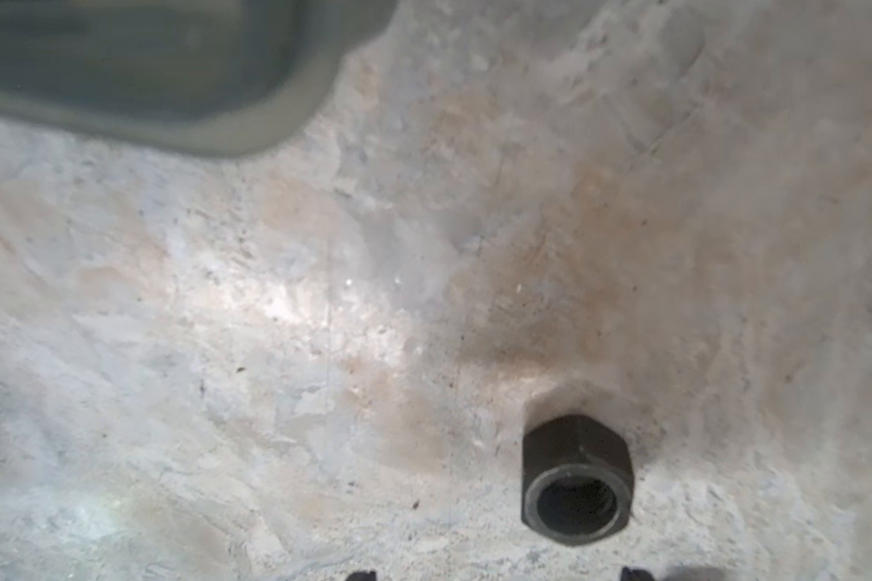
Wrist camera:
- Compared with the spot now at the image centre, does the black nut located at (579, 476) slip out of the picture earlier or later when the camera turns left?
- Earlier
- Could the gripper sweep through the whole right half of the photo and hit the black nut located at (579, 476)?
- Yes
